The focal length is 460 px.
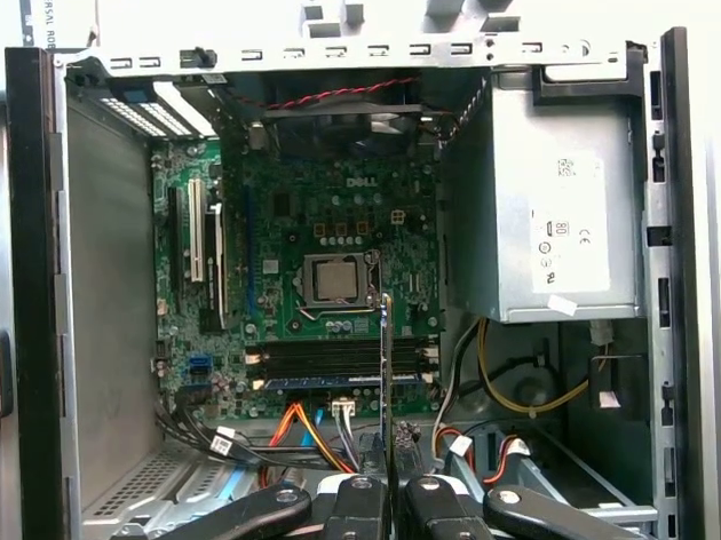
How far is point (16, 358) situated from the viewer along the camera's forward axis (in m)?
0.23

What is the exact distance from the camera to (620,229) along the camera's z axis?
0.825 feet

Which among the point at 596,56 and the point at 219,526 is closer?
the point at 219,526

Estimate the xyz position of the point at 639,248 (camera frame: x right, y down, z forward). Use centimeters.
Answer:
(15.5, -1.2, 25.1)

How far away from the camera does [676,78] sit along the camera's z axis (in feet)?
0.79

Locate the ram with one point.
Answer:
(387, 359)

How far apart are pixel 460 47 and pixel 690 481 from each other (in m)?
0.26

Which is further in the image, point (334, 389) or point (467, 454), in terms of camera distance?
point (334, 389)

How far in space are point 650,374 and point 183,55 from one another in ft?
0.99

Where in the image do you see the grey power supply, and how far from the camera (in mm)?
(553, 223), 252 mm

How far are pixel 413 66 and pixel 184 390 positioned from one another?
0.958 feet

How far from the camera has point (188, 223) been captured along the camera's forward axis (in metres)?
0.39

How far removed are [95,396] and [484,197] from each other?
0.28m

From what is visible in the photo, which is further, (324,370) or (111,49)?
(324,370)

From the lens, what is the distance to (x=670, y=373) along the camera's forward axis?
0.24 metres

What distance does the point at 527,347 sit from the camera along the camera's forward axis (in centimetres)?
40.3

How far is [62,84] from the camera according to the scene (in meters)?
0.24

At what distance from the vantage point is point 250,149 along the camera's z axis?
39.0cm

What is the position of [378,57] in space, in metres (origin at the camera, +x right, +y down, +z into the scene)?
(0.009, -0.111, 0.237)
